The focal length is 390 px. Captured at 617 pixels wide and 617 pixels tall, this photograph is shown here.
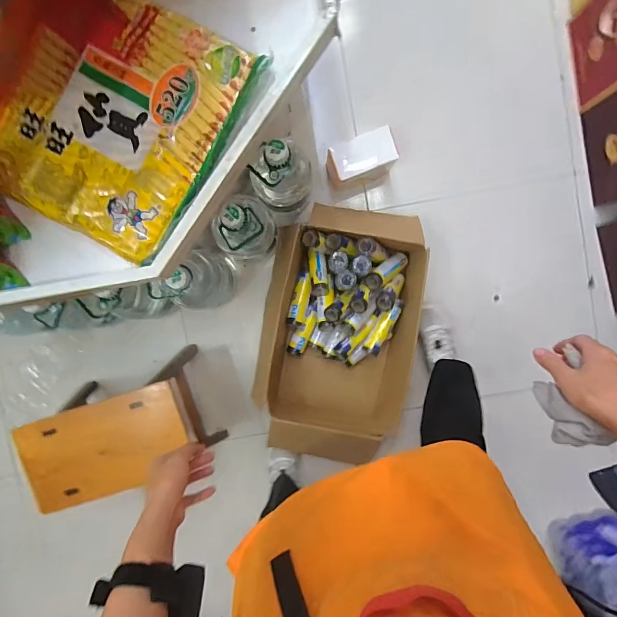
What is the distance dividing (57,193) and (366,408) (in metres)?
0.932

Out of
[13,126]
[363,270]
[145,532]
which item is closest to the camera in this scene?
[145,532]

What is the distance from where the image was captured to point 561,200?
1179 mm

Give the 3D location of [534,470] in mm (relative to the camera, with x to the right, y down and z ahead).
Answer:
(705, 509, 1201)

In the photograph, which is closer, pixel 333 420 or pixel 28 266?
pixel 28 266

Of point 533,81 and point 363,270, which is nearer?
point 363,270

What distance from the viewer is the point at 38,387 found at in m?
1.160

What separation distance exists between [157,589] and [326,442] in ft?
2.149

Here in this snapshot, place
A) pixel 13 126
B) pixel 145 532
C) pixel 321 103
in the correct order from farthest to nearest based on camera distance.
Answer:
1. pixel 321 103
2. pixel 13 126
3. pixel 145 532

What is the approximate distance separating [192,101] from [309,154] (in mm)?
568

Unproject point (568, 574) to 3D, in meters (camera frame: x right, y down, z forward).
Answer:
(0.740, 0.761, 1.085)

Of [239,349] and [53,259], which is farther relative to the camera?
[239,349]

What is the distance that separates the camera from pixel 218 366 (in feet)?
3.782

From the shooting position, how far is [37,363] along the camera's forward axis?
116.3 cm

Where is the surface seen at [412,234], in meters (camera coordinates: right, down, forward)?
(0.260, -0.183, 0.983)

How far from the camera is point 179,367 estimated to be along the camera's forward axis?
1064 millimetres

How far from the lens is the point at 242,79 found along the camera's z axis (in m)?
0.621

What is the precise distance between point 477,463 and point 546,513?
799 millimetres

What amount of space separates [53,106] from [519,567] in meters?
0.881

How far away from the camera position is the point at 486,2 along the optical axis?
1243 mm

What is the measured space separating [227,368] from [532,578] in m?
0.894

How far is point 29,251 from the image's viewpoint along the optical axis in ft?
2.173

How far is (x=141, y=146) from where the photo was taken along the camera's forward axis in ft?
2.006
